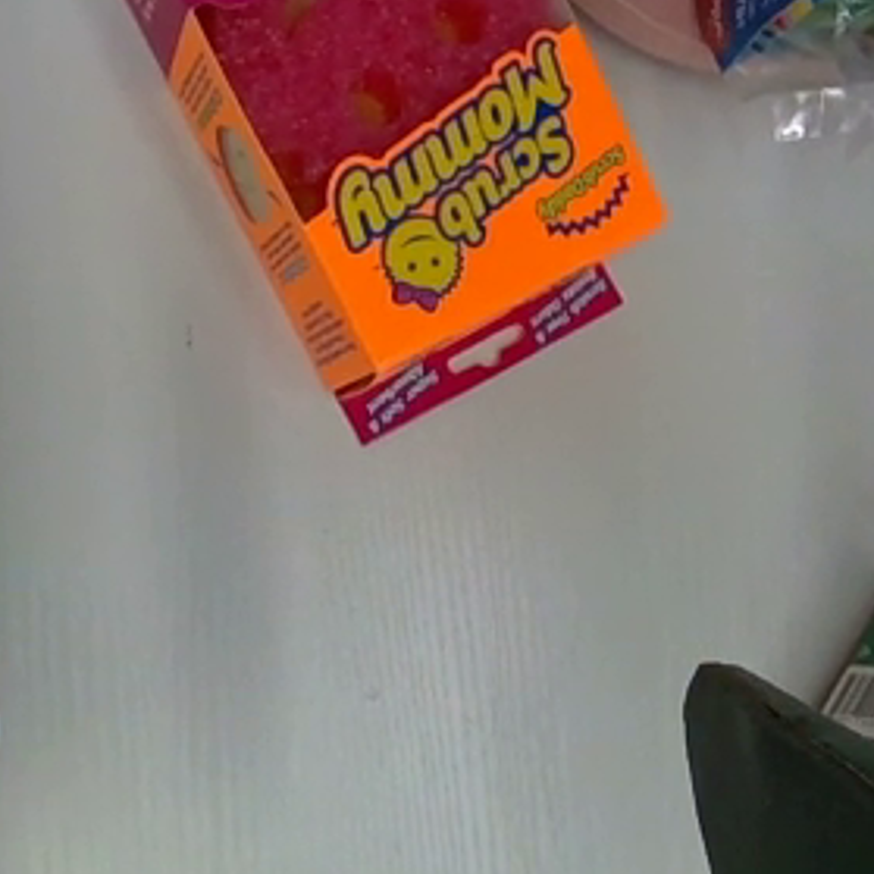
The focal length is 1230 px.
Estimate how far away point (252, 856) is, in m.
0.35
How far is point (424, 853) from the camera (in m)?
0.37
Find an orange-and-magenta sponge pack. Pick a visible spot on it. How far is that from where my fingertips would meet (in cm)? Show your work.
Where the fingertips would meet: at (333, 701), depth ≈ 14.9 cm
Orange-and-magenta sponge pack: at (368, 42), depth ≈ 32.7 cm
Ahead = object depth − fingertip depth = 32.7 − 14.9 = 17.8 cm
Right of the fingertips ≈ 1.0 cm
Down from the fingertips ≈ -15.3 cm
Total distance = √(ahead² + right² + down²) = √(17.8² + 1.0² + (-15.3)²) = 23.5 cm
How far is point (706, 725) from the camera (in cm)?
14.2
